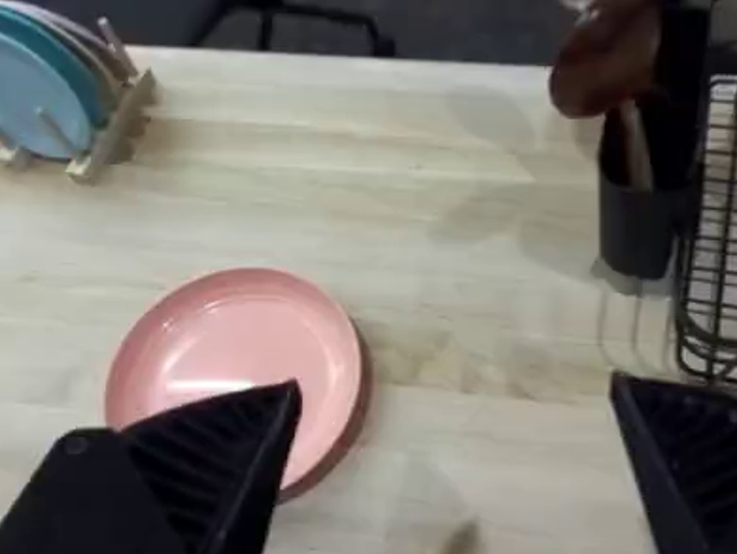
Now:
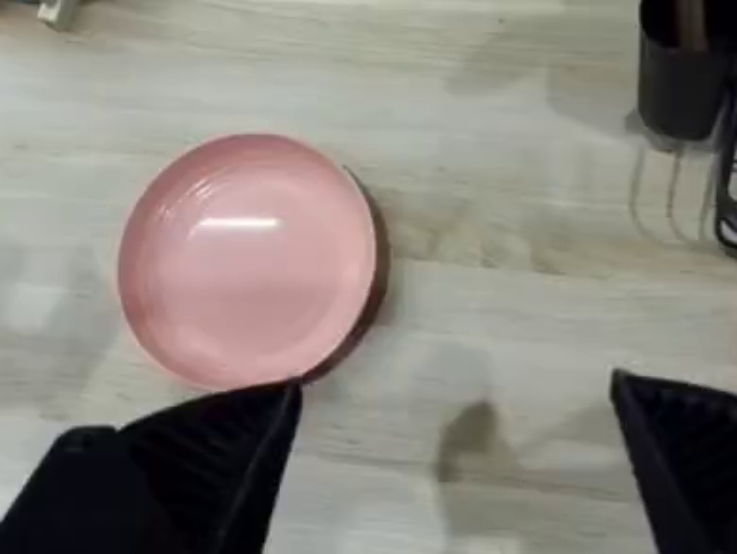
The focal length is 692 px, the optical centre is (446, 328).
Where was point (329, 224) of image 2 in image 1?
[317, 351]
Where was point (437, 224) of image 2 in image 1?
[419, 353]
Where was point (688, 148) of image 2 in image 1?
[647, 290]
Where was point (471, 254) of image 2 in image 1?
[451, 380]
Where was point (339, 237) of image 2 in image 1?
[326, 363]
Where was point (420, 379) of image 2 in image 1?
[399, 499]
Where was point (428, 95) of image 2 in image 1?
[413, 243]
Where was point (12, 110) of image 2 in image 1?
[27, 248]
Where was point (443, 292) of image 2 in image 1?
[424, 415]
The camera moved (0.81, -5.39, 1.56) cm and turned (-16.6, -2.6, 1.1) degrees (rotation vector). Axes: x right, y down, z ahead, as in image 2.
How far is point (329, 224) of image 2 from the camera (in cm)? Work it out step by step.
Match in image 1: (317, 351)
Lens distortion: small
Without the rotation = (317, 351) rotated by (16.6, 2.6, -1.1) degrees = (344, 149)
Disparity in y = 149 - 224 = -75 px
Pixels from centre = 149 - 328 = -179 px
Depth = (focal length * move down - pixels from centre * move ahead) / disparity = (692 * (-5.39) - (-179) * 1.56) / (-75) = (-3729.88 - (-279.24)) / (-75) = -3450.64 / (-75) = 46.0 cm
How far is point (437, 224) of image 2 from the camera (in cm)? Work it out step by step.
Match in image 1: (419, 353)
Lens distortion: small
Without the rotation = (419, 353) rotated by (16.6, 2.6, -1.1) degrees = (449, 149)
Disparity in y = 149 - 224 = -75 px
Pixels from centre = 149 - 328 = -179 px
Depth = (focal length * move down - pixels from centre * move ahead) / disparity = (692 * (-5.39) - (-179) * 1.56) / (-75) = (-3729.88 - (-279.24)) / (-75) = -3450.64 / (-75) = 46.0 cm
